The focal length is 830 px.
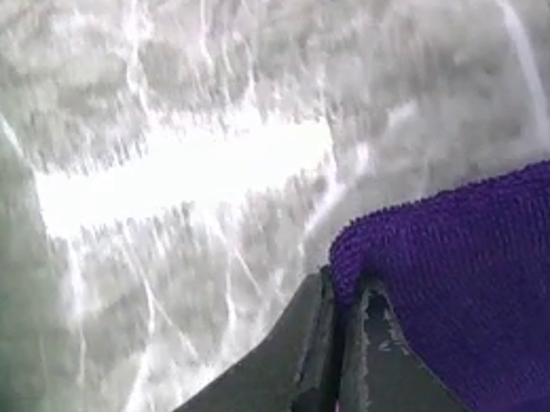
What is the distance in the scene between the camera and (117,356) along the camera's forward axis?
0.707 ft

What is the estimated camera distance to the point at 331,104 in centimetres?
20.3

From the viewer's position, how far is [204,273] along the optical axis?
0.211 m

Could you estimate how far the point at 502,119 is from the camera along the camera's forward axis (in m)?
0.198

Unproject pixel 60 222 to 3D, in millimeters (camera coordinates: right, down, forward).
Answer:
(-53, 4, 215)

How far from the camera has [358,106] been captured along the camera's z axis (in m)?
0.203

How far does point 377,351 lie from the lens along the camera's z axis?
4.14 inches

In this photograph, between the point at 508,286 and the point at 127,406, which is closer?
the point at 508,286

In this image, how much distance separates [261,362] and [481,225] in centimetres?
9.5

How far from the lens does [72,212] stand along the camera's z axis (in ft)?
0.702

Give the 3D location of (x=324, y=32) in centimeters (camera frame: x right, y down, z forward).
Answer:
(1.2, -4.2, 20.2)

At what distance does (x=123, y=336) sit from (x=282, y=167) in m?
0.059

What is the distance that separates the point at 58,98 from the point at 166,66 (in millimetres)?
28

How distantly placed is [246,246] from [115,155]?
1.55 inches

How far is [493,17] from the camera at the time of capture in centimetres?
19.7

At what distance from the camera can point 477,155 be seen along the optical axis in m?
0.200

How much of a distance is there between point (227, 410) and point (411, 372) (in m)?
0.023

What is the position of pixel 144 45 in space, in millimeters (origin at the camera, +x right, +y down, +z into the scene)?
(-31, -39, 208)
